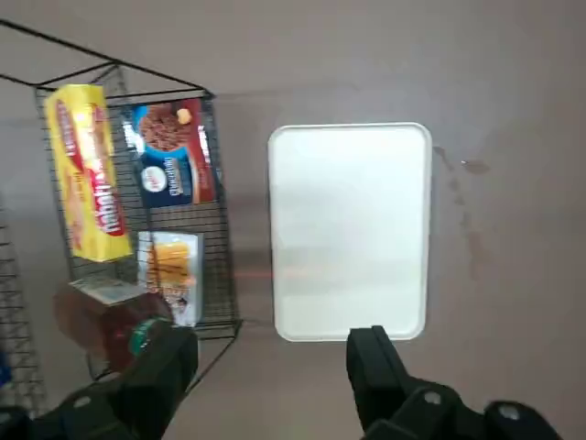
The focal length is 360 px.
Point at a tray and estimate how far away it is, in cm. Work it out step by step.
Pixel: (349, 229)
Edges: (270, 232), (428, 232)
Size in the image = 428 − 270 = 158 px
True size ≈ 27.5 cm
Distance = focal length × true size / size in the image = 360 × 27.5 / 158 = 62.7 cm
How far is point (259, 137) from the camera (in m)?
0.594
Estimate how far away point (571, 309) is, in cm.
63.4
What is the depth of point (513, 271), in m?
0.624
